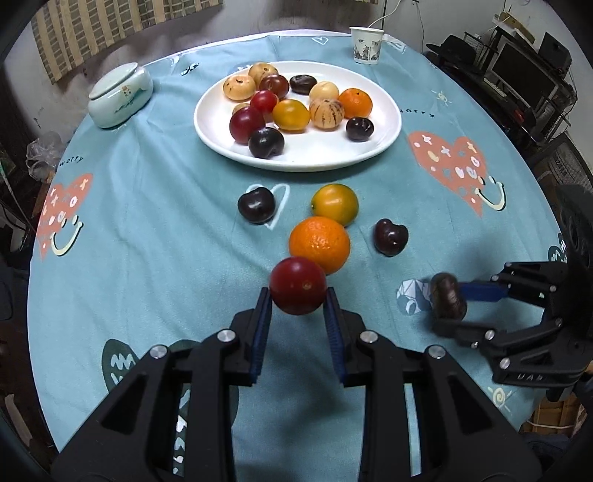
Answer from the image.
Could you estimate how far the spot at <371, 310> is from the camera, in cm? Somewhere near 17.2 cm.
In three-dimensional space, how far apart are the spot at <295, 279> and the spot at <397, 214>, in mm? Best guess: 149 mm.
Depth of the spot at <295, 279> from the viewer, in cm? Approximately 10.6 cm.
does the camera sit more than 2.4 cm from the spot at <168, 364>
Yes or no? Yes.
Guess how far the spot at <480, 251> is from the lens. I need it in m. Depth: 0.196 m.
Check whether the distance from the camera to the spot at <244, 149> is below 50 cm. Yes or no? Yes.
